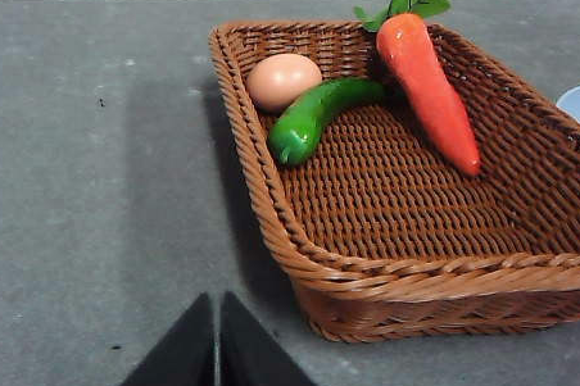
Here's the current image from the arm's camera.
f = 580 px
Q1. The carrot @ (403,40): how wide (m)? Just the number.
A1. 0.030

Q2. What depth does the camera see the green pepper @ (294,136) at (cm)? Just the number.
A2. 35.7

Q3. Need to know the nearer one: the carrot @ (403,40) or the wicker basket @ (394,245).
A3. wicker basket

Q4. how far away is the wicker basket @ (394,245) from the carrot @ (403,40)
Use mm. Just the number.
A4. 175

